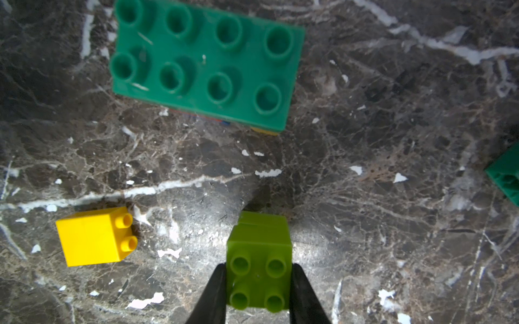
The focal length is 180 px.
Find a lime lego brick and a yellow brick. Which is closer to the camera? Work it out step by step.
Lime lego brick: pixel (258, 241), depth ≈ 8.7 cm
Yellow brick: pixel (95, 236), depth ≈ 12.0 cm
Compare the depths: 8.7 < 12.0
Answer: lime lego brick
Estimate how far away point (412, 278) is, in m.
0.13
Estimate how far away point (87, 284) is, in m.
0.14
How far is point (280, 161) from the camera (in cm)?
12.3
